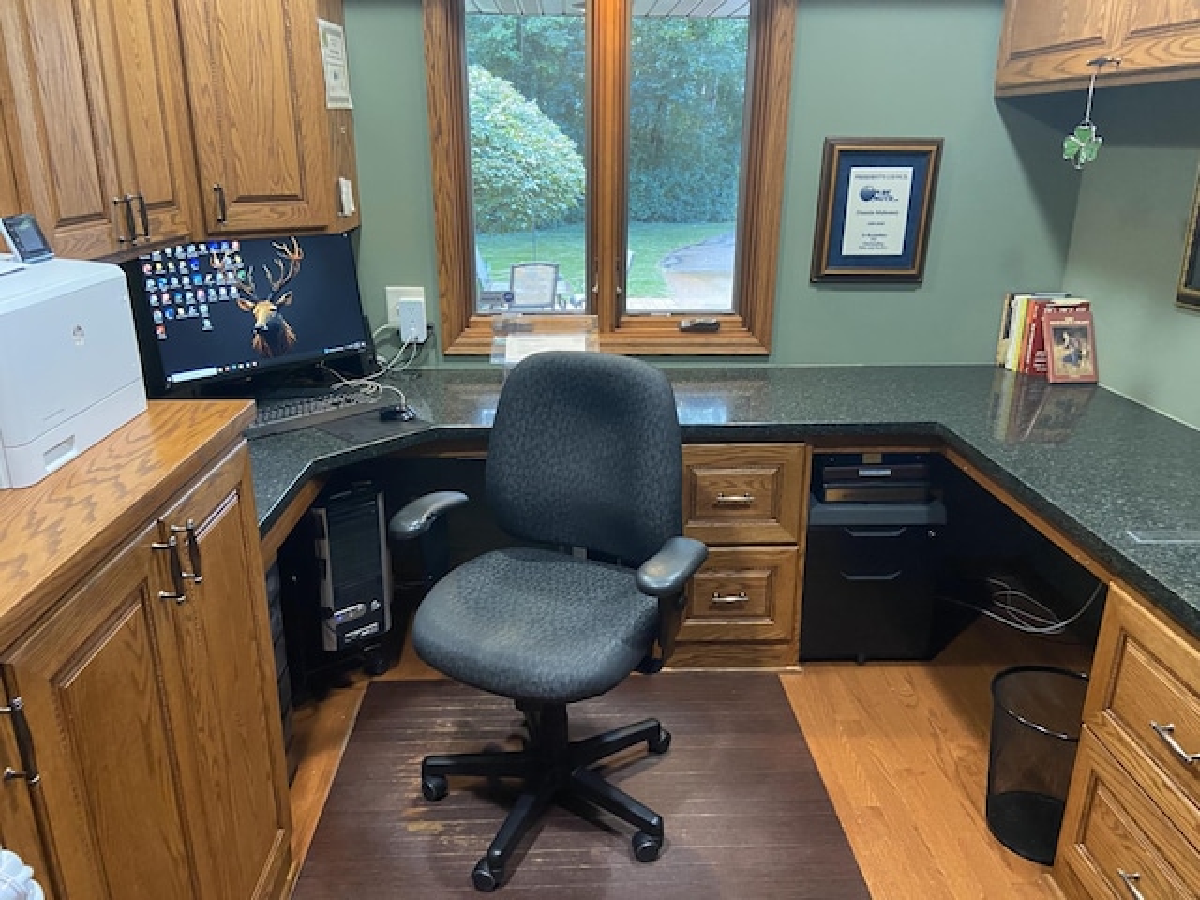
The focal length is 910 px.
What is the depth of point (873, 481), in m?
2.51
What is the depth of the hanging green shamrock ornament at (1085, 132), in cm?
227.5
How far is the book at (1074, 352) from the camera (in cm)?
268.6
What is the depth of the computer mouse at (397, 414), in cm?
240.1
